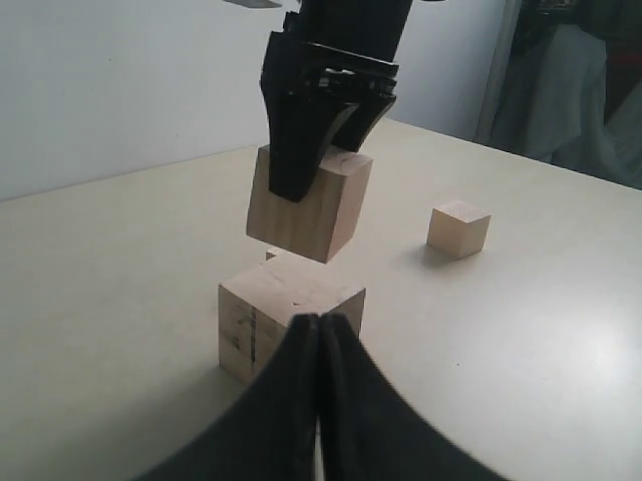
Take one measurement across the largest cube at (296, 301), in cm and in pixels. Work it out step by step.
Physical size ≈ 10.8 cm
Edge pixels: (218, 337), (343, 281)
Apparent size = √((343 - 218)² + (337 - 281)²) = 137 px
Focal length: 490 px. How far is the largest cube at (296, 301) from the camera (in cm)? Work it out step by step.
Distance from the camera = focal length · physical size / apparent size = 490 · 10.8 / 137 = 38.6 cm
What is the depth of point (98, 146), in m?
0.699
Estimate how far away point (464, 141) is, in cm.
100.5
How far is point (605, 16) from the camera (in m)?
1.706
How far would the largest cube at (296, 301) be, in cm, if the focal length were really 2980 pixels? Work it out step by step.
Distance from the camera = focal length · physical size / apparent size = 2980 · 10.8 / 137 = 234.9 cm
